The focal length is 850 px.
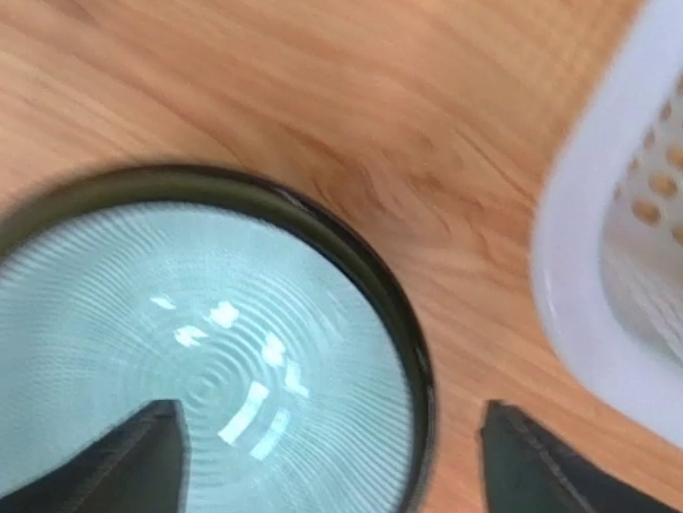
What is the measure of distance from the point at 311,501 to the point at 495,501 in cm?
9.5

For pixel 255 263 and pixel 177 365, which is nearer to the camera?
pixel 255 263

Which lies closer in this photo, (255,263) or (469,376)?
(255,263)

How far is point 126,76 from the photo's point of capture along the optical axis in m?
0.250

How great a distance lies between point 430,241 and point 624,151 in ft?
0.363

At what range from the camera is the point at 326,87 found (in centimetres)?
25.7

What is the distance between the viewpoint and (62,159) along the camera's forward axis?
0.823 feet

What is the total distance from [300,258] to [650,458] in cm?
16.6

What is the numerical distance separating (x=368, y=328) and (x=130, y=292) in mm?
59

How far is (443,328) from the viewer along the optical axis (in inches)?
10.76

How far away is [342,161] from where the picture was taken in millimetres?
261

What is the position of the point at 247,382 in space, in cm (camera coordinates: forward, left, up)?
(22.3, 2.5, -3.3)

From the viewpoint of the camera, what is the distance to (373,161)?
0.859 ft

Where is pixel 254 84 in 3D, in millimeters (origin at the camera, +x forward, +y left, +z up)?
(254, 26, 50)

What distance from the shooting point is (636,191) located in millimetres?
267

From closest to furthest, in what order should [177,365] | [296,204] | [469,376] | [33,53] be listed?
[296,204] < [177,365] < [33,53] < [469,376]

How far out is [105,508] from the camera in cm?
9.7

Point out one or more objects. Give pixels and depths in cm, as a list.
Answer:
- bowl (96, 365): 21.3 cm
